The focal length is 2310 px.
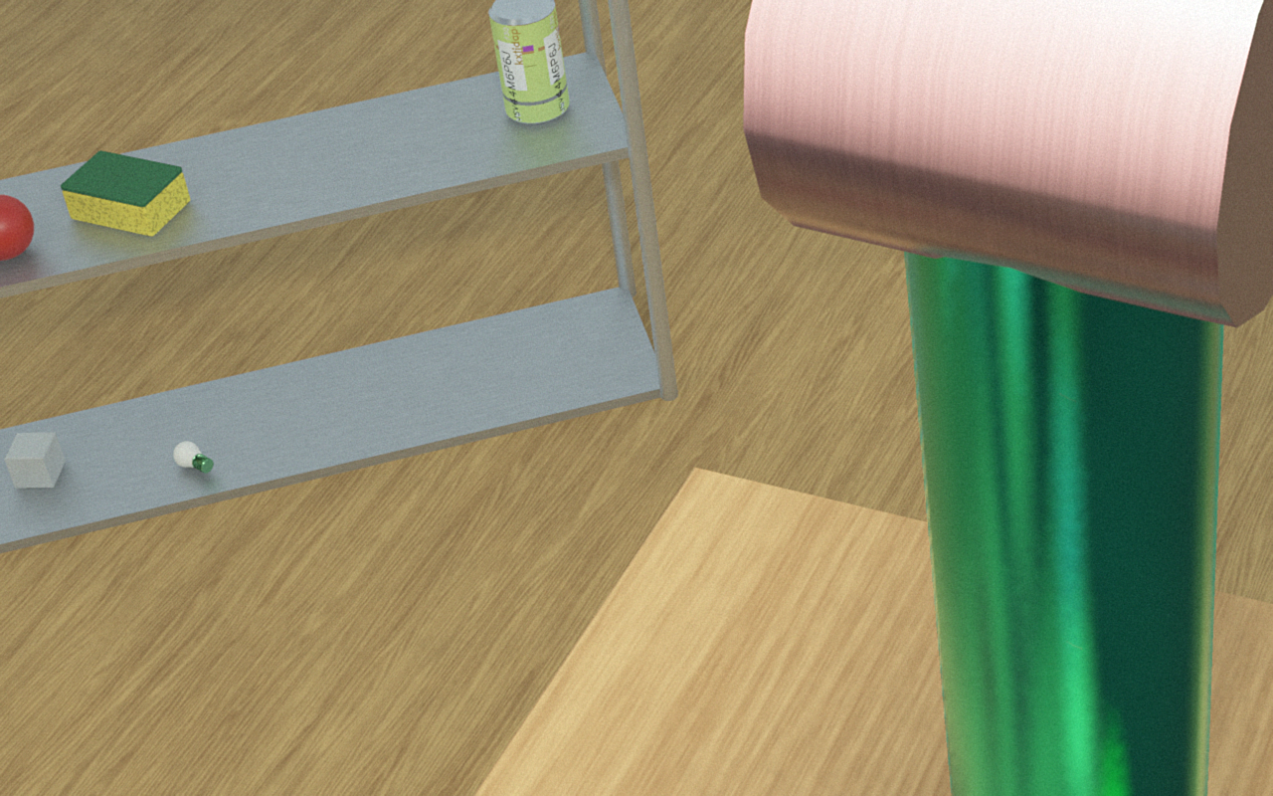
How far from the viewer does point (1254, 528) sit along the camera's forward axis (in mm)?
2230

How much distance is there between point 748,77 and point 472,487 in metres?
1.935

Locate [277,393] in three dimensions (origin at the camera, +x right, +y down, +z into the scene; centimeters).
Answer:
(-39.6, -0.5, 254.6)

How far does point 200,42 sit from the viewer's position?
3205mm

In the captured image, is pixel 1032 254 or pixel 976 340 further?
pixel 976 340

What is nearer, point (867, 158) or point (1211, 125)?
point (1211, 125)

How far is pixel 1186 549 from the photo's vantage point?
1.867ft

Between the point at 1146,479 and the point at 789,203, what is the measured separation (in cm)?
11.1

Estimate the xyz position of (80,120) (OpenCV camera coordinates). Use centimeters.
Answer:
(-74.2, -36.9, 307.5)

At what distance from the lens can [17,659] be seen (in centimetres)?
228.0

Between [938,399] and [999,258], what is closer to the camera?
[999,258]

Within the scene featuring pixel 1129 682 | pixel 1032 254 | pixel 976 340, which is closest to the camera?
pixel 1032 254

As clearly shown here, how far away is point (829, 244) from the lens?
2671 mm

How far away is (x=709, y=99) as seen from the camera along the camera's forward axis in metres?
2.942

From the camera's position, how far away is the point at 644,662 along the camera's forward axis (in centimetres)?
116.9

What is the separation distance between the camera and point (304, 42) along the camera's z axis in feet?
10.410

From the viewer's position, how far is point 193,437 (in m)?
2.503

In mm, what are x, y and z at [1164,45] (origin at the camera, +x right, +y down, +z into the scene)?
(101, -68, 443)

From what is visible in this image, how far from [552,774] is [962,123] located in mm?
701

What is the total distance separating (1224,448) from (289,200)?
96.8cm

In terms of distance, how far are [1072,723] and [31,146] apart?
2636mm

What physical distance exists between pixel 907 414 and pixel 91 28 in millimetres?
1461

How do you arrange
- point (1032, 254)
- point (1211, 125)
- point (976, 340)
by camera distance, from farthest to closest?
point (976, 340)
point (1032, 254)
point (1211, 125)
